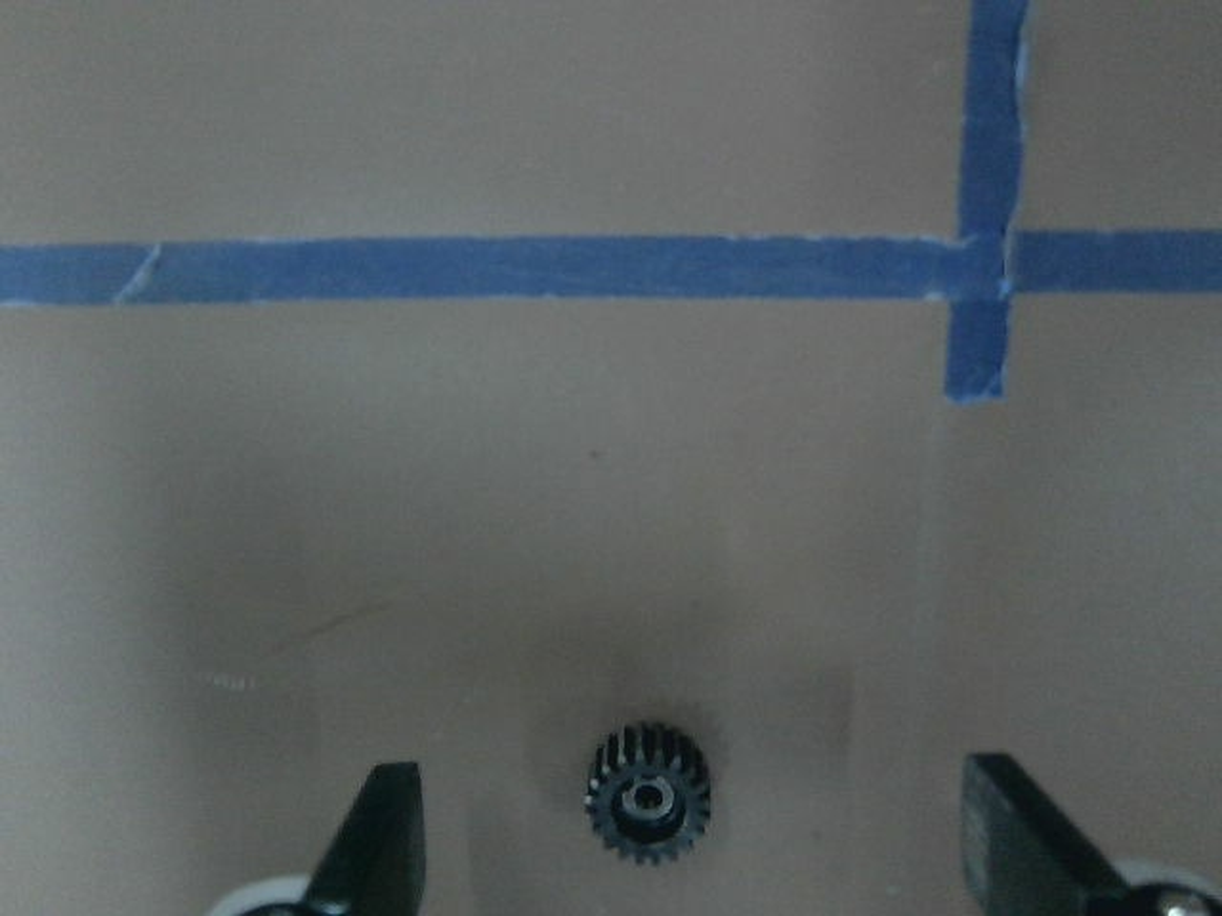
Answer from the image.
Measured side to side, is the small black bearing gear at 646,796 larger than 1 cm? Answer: yep
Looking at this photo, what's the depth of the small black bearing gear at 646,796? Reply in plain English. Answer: The scene depth at the small black bearing gear at 646,796 is 15.8 cm.
